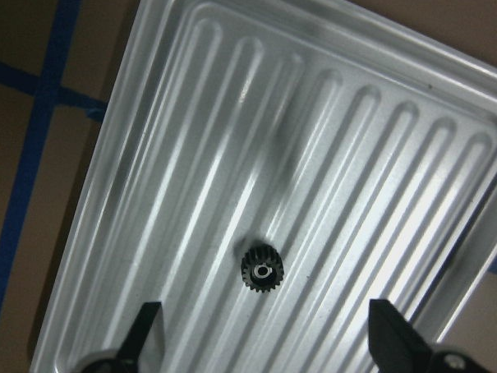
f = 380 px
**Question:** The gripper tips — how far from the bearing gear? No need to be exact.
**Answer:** 0.04m.

